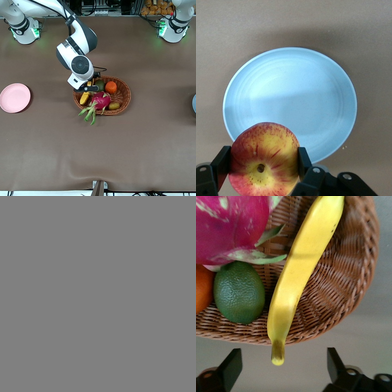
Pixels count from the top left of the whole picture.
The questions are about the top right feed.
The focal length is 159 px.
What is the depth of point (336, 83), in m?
0.233
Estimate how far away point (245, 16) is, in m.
0.216
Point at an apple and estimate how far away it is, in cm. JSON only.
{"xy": [264, 147], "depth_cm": 13.4}
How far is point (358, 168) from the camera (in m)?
0.305
